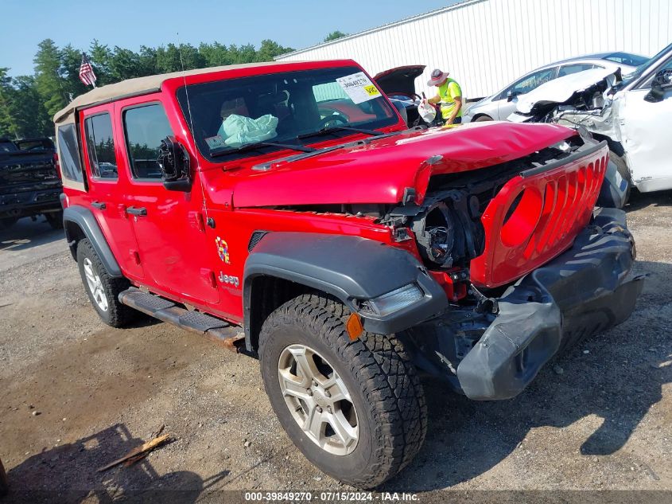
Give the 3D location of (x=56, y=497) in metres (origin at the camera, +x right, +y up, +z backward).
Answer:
(-1.51, -1.33, -2.98)

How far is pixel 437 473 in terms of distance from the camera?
8.75 feet

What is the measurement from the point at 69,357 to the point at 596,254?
429cm

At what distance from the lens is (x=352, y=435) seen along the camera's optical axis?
8.28 feet

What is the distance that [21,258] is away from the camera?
9.12 meters

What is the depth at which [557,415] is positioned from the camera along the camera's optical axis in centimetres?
294

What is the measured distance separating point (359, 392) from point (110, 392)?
252 cm

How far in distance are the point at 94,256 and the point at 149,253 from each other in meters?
1.20

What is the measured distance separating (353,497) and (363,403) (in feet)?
1.98

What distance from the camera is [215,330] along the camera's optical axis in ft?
11.0

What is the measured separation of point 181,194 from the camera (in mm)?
3361

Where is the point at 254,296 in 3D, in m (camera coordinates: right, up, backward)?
(-0.43, -0.23, -2.90)

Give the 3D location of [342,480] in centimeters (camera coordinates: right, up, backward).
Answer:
(3, -108, -261)

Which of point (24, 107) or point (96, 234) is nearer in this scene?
point (96, 234)

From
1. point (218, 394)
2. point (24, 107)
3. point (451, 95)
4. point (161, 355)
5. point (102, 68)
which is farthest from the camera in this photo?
point (24, 107)

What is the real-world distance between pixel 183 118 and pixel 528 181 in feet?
6.82

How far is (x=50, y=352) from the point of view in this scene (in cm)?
499

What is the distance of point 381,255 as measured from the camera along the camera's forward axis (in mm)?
2275

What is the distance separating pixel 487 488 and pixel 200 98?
2726mm

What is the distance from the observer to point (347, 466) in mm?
2557

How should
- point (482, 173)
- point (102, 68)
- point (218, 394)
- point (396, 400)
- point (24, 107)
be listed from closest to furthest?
point (396, 400)
point (482, 173)
point (218, 394)
point (102, 68)
point (24, 107)

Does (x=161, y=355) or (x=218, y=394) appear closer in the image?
(x=218, y=394)

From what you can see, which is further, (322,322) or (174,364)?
(174,364)
